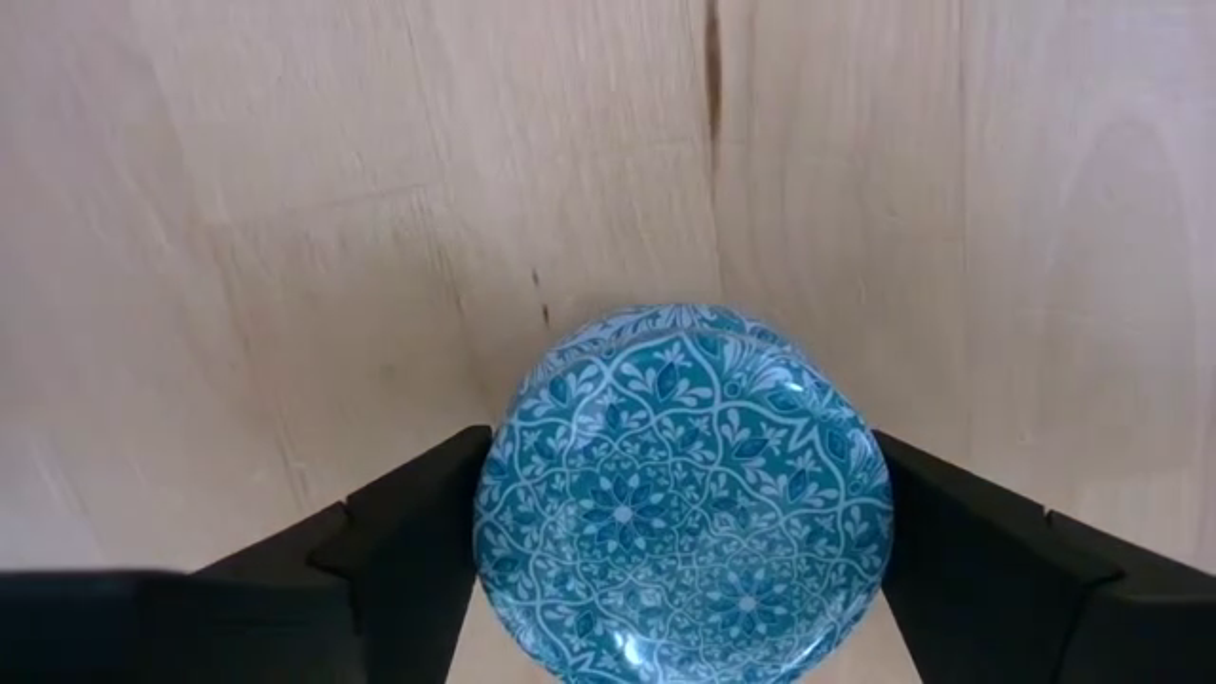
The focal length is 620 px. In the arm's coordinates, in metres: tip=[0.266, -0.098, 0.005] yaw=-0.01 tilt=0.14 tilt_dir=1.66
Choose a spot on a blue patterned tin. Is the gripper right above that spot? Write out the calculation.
Blue patterned tin: at (686, 493)
Where the gripper would land: (670, 454)
Gap right in the picture ≈ 0.000 m
Gap up in the picture ≈ 0.004 m
Picture right, in the arm's axes = (cos(yaw), sin(yaw)) = (cos(-0.01), sin(-0.01)) = (1.000, -0.010)
Picture up, in the arm's axes = (-sin(yaw), cos(yaw)) = (0.010, 1.000)
Move = gap right · picture right + gap up · picture up = 0.000 · (1.000, -0.010) + 0.004 · (0.010, 1.000) = (0.000, 0.004) m
Target = tip + move = (0.266, -0.098) + (0.000, 0.004) = (0.266, -0.094) m
Length of the move = √(0.000² + 0.004²) = 0.004 m
Lined up (within 0.02 m)? 0.004 < 0.02, so yes
